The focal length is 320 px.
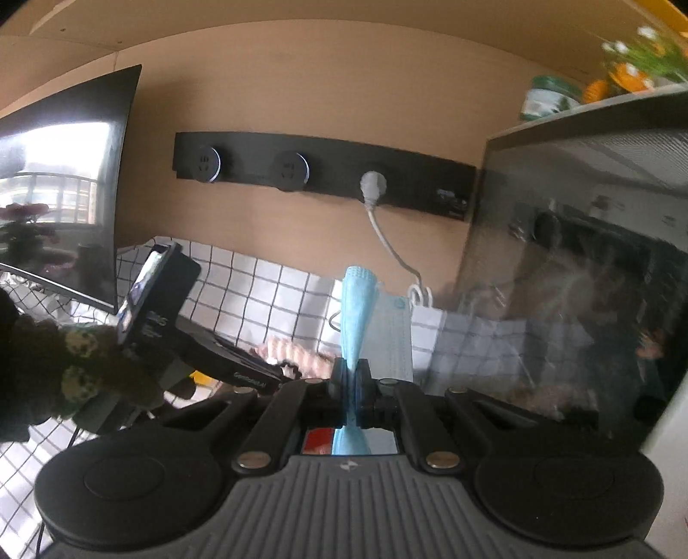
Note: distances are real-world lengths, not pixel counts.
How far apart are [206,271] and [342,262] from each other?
0.232 m

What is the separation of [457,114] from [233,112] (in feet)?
1.104

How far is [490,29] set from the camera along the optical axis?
299 millimetres

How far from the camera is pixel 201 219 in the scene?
49.0 centimetres

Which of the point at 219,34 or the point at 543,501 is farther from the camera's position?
the point at 219,34

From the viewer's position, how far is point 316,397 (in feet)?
0.287

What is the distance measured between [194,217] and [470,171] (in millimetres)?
446

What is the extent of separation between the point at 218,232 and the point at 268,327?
0.582 feet

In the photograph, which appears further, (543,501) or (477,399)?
(477,399)

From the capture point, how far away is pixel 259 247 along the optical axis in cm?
49.6

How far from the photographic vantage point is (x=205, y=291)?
1.654 feet

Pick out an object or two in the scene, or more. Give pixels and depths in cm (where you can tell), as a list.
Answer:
- light blue pleated face mask (357, 318)
- black socket strip (323, 172): 43.4 cm
- dark patterned sleeve (65, 366)

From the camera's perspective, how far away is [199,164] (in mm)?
436

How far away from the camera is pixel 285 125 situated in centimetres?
42.4

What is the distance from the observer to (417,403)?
7.7 cm

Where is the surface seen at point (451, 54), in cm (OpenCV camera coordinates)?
(14.7, -33.1, 36.3)

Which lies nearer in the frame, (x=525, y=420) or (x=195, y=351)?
(x=525, y=420)

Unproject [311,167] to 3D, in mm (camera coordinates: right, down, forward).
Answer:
(-56, -163, 431)
